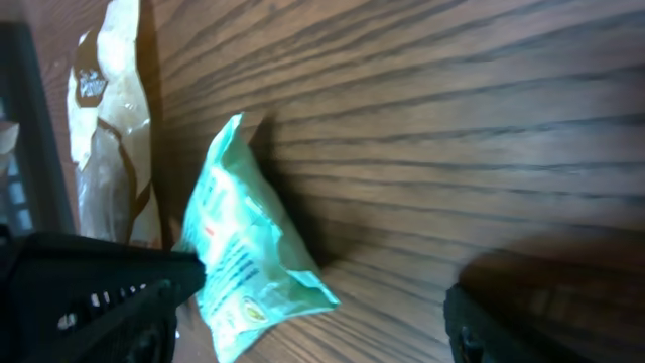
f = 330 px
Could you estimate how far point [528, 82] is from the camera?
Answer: roughly 0.076 m
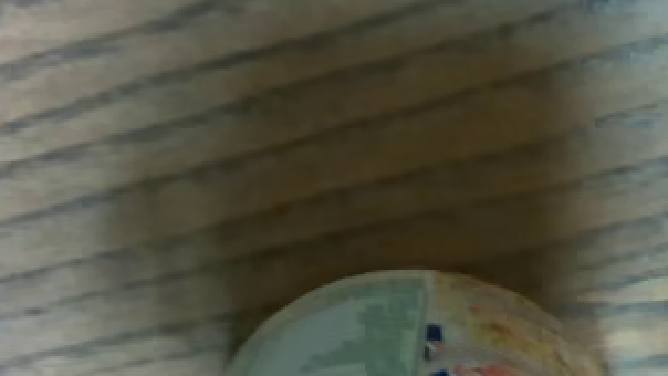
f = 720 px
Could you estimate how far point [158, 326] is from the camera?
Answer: roughly 0.121 m
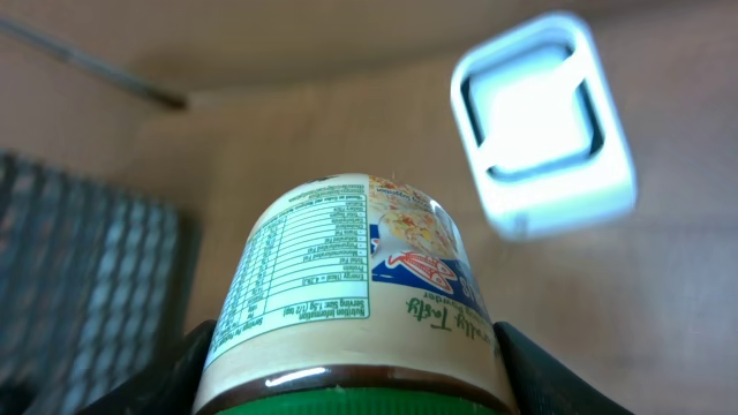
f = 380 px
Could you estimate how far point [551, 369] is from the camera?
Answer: roughly 0.070 m
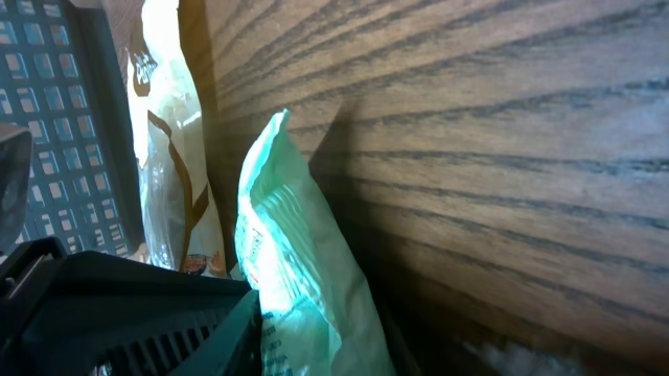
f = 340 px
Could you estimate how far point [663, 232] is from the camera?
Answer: roughly 0.045 m
